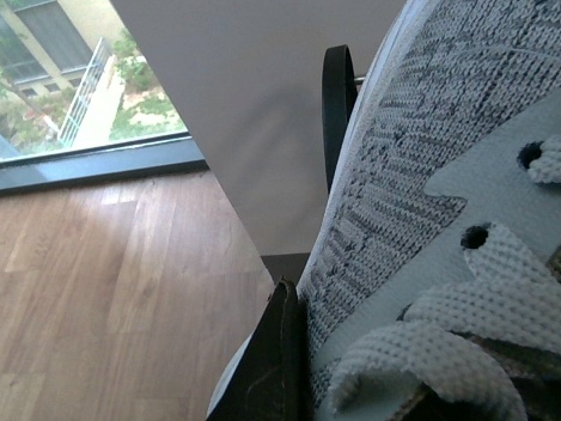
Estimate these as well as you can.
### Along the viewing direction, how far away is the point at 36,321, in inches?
41.8 in

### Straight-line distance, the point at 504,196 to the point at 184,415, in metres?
0.907 m

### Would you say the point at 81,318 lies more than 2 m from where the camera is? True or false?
False

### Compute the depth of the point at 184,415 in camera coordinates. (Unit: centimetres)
86.8 cm

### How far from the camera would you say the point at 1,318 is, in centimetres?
108.8 cm

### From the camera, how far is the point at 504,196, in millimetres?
67 mm

